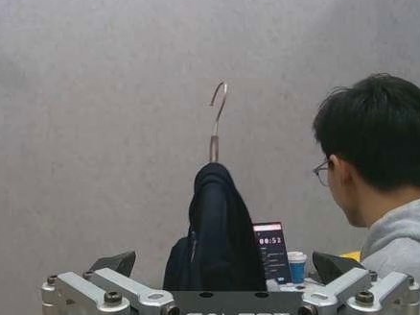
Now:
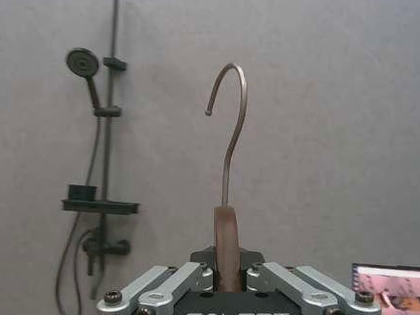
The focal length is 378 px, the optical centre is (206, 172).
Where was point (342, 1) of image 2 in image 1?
[167, 4]
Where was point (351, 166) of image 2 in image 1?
[184, 147]
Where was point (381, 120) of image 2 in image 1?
[205, 107]
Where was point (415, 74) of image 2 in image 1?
[228, 69]
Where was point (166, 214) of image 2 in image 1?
[6, 207]
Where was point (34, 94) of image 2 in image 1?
out of view
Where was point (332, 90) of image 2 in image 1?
[163, 81]
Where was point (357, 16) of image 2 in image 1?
[180, 19]
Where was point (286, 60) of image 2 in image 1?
[121, 53]
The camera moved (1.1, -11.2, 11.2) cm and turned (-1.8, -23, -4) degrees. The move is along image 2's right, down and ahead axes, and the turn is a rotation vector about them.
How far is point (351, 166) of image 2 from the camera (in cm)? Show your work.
Same point in image 1: (184, 147)
Lens distortion: small
Without the rotation = (184, 147) rotated by (1.8, 23, 4) degrees = (344, 137)
Disparity in y = 137 − 166 = -29 px
Pixels from centre = 137 − 172 = -35 px
Depth = (focal length × move down − pixels from centre × move ahead) ÷ disparity = (378 × (-11.2) − (-35) × 11.2) ÷ (-29) = (-4233.6 − (-392)) ÷ (-29) = -3841.6 ÷ (-29) = 132.5 cm
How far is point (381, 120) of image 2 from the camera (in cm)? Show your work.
Same point in image 1: (205, 107)
Lens distortion: small
Without the rotation = (205, 107) rotated by (1.8, 23, 4) degrees = (371, 94)
Disparity in y = 94 − 120 = -26 px
Pixels from centre = 94 − 172 = -78 px
Depth = (focal length × move down − pixels from centre × move ahead) ÷ disparity = (378 × (-11.2) − (-78) × 11.2) ÷ (-26) = (-4233.6 − (-873.6)) ÷ (-26) = -3360 ÷ (-26) = 129.2 cm
